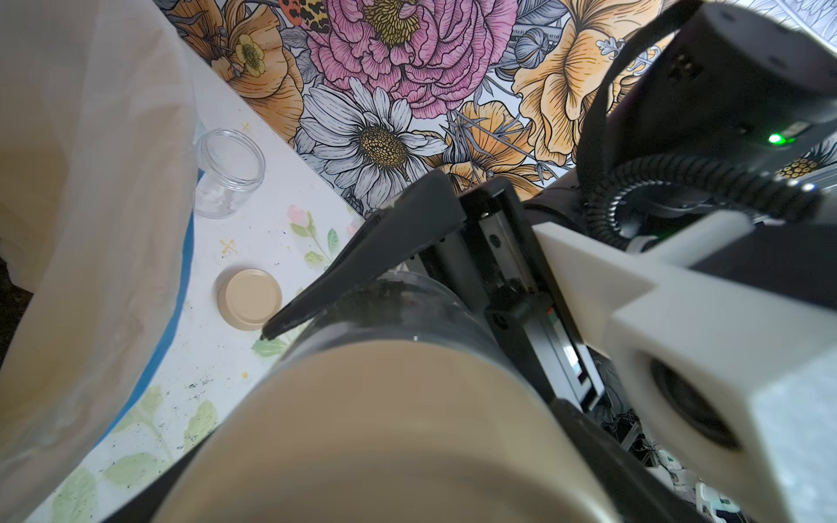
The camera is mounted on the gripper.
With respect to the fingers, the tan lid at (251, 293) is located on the left.
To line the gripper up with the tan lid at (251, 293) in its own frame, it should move 23 centimeters left and 15 centimeters down.
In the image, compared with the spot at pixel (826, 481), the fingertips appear higher.
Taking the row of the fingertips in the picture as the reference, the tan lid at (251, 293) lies above it.
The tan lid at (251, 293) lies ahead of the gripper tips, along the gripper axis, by 29 centimeters.
